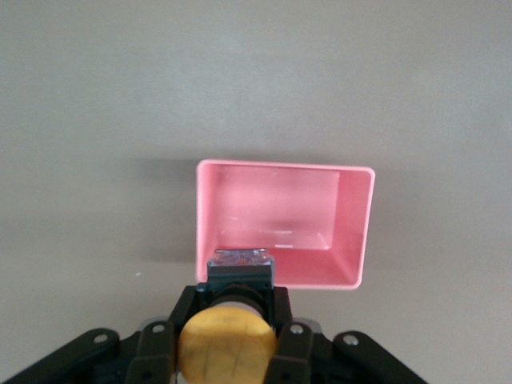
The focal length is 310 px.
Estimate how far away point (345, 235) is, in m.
0.31
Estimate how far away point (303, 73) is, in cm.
30.4
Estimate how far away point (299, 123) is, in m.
0.31
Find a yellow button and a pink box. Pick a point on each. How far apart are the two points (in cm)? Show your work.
Yellow button: at (226, 345), depth ≈ 11.2 cm
Pink box: at (352, 232), depth ≈ 29.0 cm
Offset in the image plane ≈ 10.2 cm
Depth offset = 29.0 − 11.2 = 17.8 cm
Total distance = √(offset in the image plane² + depth offset²) = √(10.2² + 17.8²) = 20.5 cm
